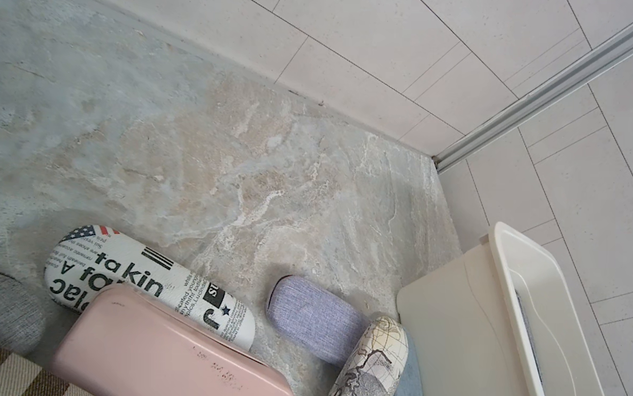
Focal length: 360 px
The segment joining the surface at 629,240 and the surface at 87,30 has a length of 30.5 inches.
The camera sees the surface at 14,136 at a depth of 11.7 inches.
The surface at 320,162 sits deeper in the scene than the surface at 56,376, by 11.8 inches.
In camera coordinates, the surface at 87,30 has a depth of 14.8 inches.
The depth at the surface at 629,240 is 21.3 inches.
Looking through the camera, the surface at 289,361 is about 13.7 inches away.
The camera is separated from the surface at 299,263 by 16.2 inches.
